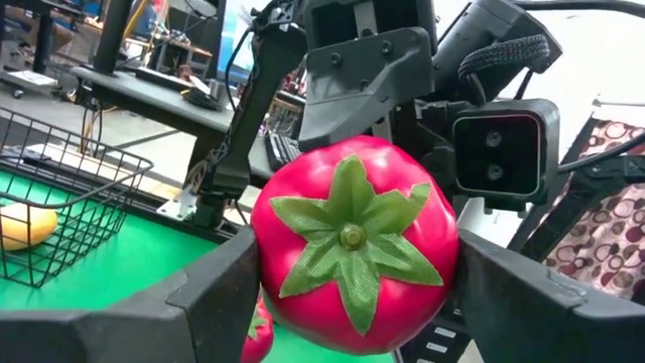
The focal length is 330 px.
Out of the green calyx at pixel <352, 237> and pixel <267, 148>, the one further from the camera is pixel <267, 148>.
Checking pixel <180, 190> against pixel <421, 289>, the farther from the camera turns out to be pixel <180, 190>.
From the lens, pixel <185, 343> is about 0.060 m away.
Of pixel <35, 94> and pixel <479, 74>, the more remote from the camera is pixel <35, 94>.
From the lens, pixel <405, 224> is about 0.089 m away.
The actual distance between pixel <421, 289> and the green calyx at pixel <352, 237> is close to 0.024 m.
